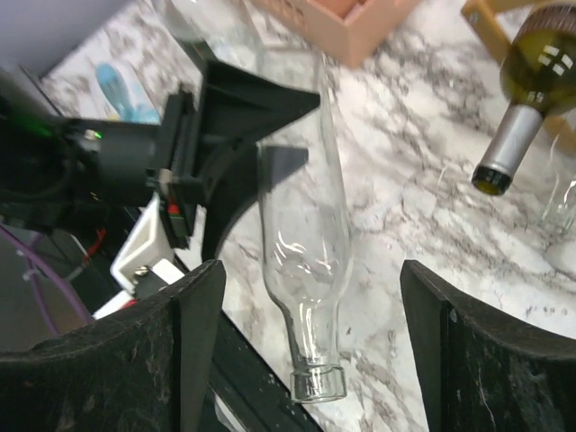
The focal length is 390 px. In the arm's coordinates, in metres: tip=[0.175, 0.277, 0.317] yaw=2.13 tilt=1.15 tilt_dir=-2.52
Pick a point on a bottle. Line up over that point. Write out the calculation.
Bottle: at (557, 56)
Where the gripper would land: (361, 306)
Gap right in the image ≈ 0.164 m
Gap up in the image ≈ 0.175 m
Image right, in the arm's axes = (cos(yaw), sin(yaw)) = (cos(2.13), sin(2.13)) = (-0.531, 0.848)
Image up, in the arm's axes = (-sin(yaw), cos(yaw)) = (-0.848, -0.531)
Move = gap right × image right + gap up × image up = 0.164 × (-0.531, 0.848) + 0.175 × (-0.848, -0.531) = (-0.235, 0.046) m
New position = tip + move = (0.175, 0.277) + (-0.235, 0.046) = (-0.060, 0.323) m
Distance to move = √((-0.235)² + 0.046²) = 0.239 m
Lined up to begin with (within 0.02 m)? 0.239 ≥ 0.02, so no
